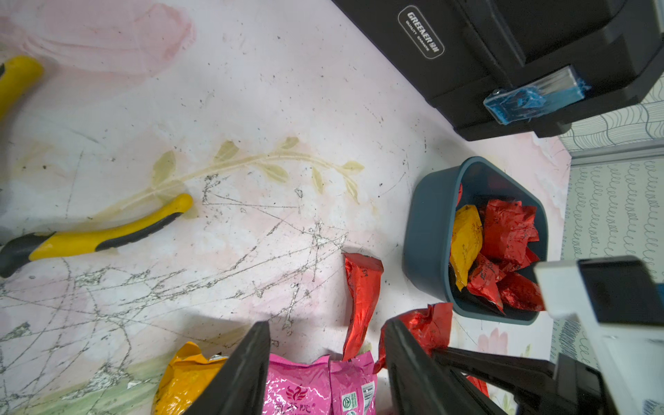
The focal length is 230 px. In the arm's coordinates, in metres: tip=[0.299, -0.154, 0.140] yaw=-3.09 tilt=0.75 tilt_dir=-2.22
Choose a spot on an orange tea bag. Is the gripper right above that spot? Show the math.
Orange tea bag: at (465, 240)
Where the gripper would land: (254, 276)
Error right in the picture ≈ 0.255 m
Error up in the picture ≈ 0.020 m
Picture right, in the arm's axes = (cos(yaw), sin(yaw)) = (cos(-3.09), sin(-3.09)) = (-0.999, -0.052)
Picture up, in the arm's axes = (-sin(yaw), cos(yaw)) = (0.052, -0.999)
Move = error right × picture right + error up × picture up = 0.255 × (-0.999, -0.052) + 0.020 × (0.052, -0.999) = (-0.254, -0.033) m
New position = tip + move = (0.299, -0.154) + (-0.254, -0.033) = (0.045, -0.187) m
Length of the move = √((-0.254)² + (-0.033)²) = 0.256 m
Lined up (within 0.02 m)? 0.256 ≥ 0.02, so no
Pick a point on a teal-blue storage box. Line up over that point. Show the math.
Teal-blue storage box: at (427, 229)
Where the gripper would land: (254, 276)
Error right in the picture ≈ 0.174 m
Error up in the picture ≈ 0.035 m
Picture right, in the arm's axes = (cos(yaw), sin(yaw)) = (cos(-3.09), sin(-3.09)) = (-0.999, -0.052)
Picture up, in the arm's axes = (-sin(yaw), cos(yaw)) = (0.052, -0.999)
Move = error right × picture right + error up × picture up = 0.174 × (-0.999, -0.052) + 0.035 × (0.052, -0.999) = (-0.172, -0.044) m
New position = tip + move = (0.299, -0.154) + (-0.172, -0.044) = (0.127, -0.198) m
Length of the move = √((-0.172)² + (-0.044)²) = 0.178 m
Already lined up (within 0.02 m)? 0.178 ≥ 0.02, so no
